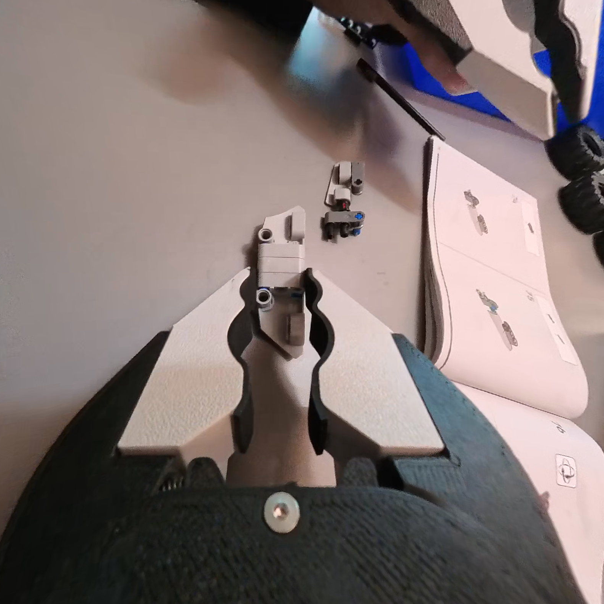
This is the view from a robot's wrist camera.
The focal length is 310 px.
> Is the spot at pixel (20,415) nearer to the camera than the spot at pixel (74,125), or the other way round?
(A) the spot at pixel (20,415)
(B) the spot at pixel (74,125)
A
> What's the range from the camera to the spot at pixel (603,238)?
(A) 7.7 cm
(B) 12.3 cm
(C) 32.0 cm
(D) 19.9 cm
C
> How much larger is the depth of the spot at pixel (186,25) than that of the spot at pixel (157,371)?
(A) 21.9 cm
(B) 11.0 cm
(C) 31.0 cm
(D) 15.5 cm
B
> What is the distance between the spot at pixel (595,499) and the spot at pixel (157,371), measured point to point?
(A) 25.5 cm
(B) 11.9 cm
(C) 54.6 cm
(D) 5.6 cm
A
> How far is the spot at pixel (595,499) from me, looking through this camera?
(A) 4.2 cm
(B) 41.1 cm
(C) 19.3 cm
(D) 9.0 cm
C
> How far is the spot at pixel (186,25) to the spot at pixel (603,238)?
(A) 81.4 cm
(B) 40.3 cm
B
